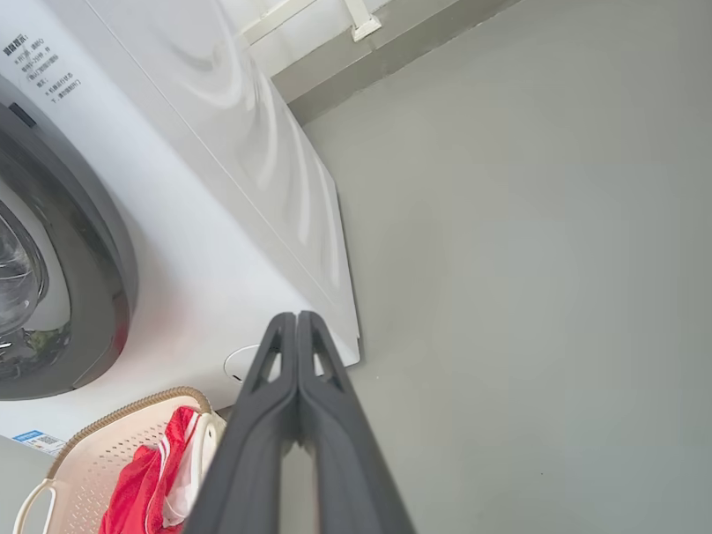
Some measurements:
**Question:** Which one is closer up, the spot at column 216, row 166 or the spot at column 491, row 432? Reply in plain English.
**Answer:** Of the spot at column 216, row 166 and the spot at column 491, row 432, the lower depth value goes to the spot at column 216, row 166.

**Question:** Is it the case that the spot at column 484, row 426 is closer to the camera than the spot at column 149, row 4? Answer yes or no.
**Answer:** no

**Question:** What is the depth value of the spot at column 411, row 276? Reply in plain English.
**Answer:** In camera coordinates, the spot at column 411, row 276 has a depth of 59.0 cm.

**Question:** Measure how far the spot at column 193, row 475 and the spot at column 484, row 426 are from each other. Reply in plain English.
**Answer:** The spot at column 193, row 475 and the spot at column 484, row 426 are 29.5 cm apart.

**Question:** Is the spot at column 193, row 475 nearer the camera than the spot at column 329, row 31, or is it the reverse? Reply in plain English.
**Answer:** The spot at column 193, row 475 and the spot at column 329, row 31 differ in depth, and the closer of them is the spot at column 193, row 475.

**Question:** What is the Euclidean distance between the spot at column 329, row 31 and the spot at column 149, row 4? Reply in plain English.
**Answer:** Measured in 3D, the distance from the spot at column 329, row 31 to the spot at column 149, row 4 is 69.6 cm.

